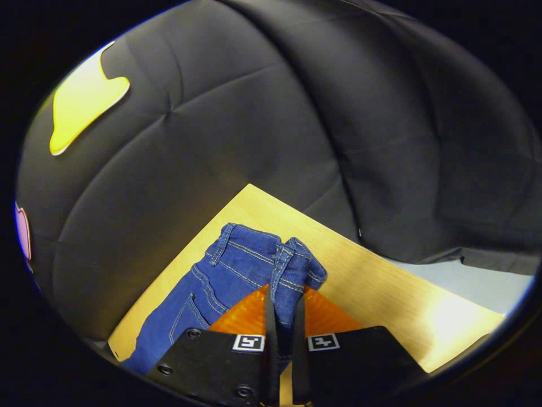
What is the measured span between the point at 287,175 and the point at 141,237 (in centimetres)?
33.9

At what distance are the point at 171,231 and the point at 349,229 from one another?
21.81 inches

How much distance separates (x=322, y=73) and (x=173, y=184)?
0.368 meters

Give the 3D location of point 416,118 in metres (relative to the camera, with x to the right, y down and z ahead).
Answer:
(0.279, -0.192, 0.226)

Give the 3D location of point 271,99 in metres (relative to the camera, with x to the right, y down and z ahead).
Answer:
(-0.003, -0.229, 0.300)

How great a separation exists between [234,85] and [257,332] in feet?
1.210

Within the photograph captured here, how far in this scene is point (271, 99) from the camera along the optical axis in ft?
0.981

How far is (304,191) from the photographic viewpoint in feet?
1.439

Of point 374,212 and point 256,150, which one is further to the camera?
point 374,212

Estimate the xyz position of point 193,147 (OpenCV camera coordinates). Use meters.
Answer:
(-0.131, -0.108, 0.273)

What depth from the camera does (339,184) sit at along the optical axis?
48.6cm

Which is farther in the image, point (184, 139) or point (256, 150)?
point (256, 150)

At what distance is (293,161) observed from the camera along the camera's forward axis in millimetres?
389

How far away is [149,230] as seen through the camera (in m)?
0.284

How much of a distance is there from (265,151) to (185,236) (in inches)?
9.91

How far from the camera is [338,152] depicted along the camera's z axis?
0.414 metres

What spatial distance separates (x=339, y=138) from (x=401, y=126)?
0.151 meters

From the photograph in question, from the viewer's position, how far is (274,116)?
12.61 inches

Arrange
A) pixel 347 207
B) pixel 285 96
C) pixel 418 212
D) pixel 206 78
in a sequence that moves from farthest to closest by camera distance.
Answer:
pixel 347 207
pixel 418 212
pixel 285 96
pixel 206 78

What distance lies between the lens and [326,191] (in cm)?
47.2

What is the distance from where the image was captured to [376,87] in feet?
0.735

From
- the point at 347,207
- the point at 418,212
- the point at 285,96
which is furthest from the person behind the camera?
the point at 347,207

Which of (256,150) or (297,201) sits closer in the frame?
(256,150)
